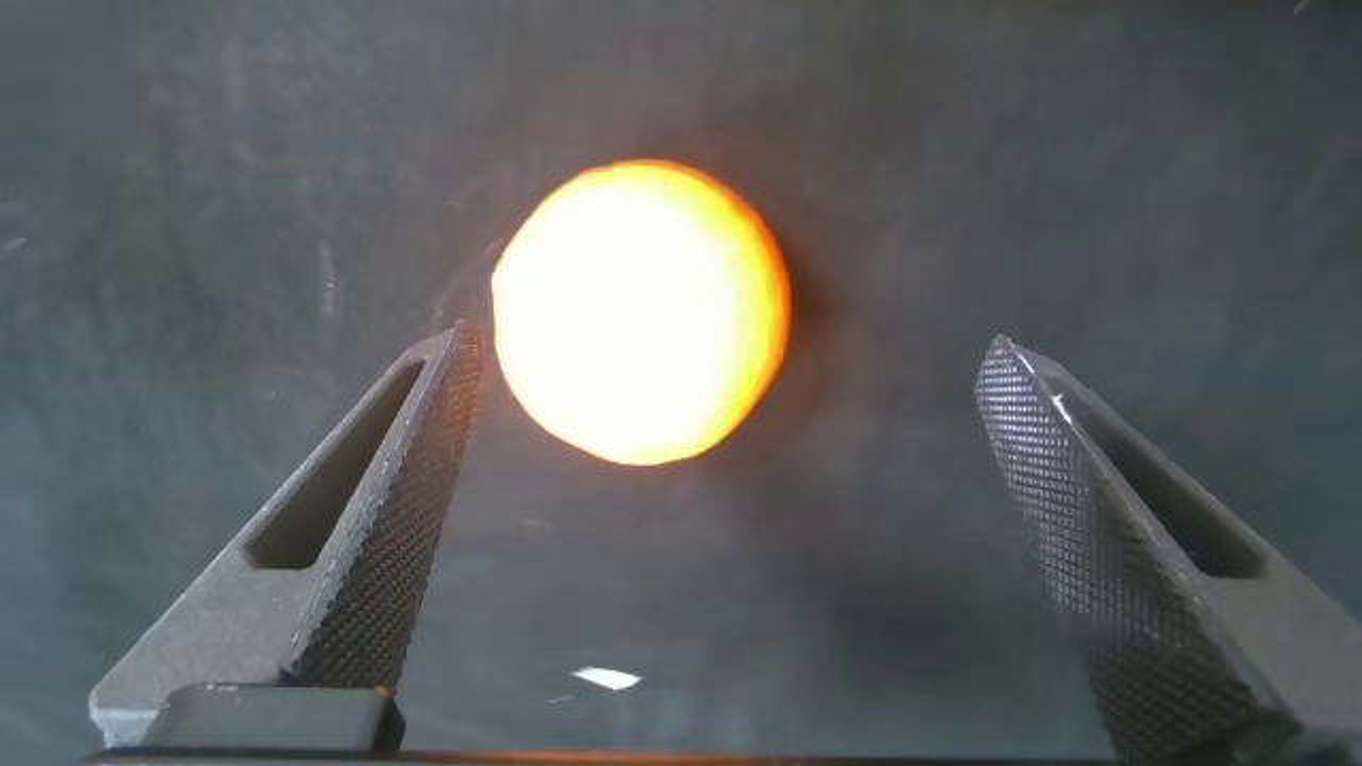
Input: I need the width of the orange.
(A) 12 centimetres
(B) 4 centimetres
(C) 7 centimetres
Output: (C)
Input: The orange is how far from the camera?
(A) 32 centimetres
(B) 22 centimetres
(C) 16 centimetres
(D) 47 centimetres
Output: (C)
